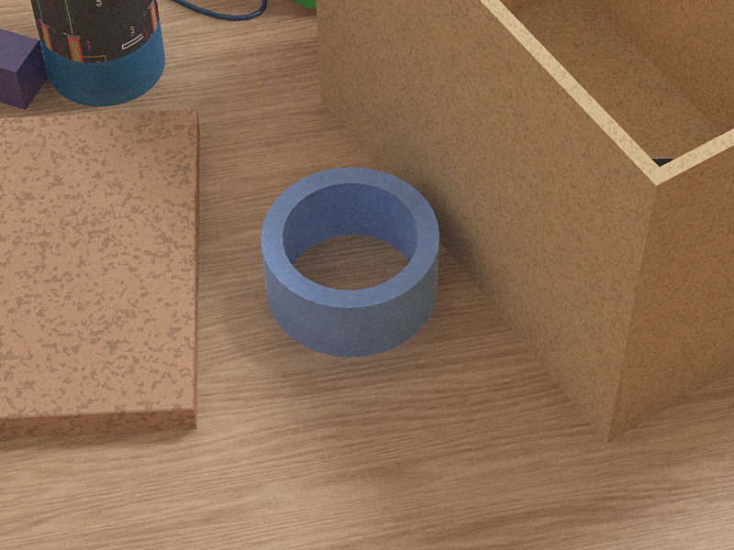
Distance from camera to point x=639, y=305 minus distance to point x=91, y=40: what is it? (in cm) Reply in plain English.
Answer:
Just about -20.3 cm.
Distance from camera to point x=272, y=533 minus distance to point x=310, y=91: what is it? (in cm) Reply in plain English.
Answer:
Just about -18.7 cm.
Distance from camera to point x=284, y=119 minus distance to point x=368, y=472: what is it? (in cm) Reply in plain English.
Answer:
Just about 15.2 cm.
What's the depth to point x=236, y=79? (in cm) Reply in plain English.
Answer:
About 111.2 cm from the camera.
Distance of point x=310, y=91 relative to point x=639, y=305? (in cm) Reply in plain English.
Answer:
Roughly 33.4 cm in a straight line.
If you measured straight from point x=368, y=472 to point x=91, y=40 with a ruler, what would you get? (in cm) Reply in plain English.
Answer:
Somewhere around 31.9 cm.
